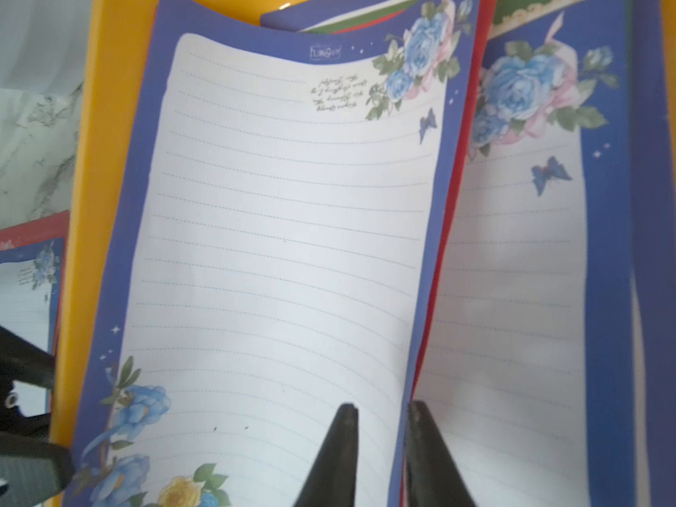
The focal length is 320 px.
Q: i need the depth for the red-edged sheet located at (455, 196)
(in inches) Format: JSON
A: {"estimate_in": 4.3}
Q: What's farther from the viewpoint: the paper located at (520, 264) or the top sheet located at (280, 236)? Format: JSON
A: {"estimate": "top sheet"}
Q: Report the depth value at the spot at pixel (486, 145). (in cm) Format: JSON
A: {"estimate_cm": 10.5}
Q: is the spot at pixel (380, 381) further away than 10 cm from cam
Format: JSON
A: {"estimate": true}
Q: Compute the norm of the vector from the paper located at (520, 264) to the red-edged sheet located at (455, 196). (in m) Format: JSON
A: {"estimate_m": 0.031}
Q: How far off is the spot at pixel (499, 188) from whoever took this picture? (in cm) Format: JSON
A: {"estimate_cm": 10.3}
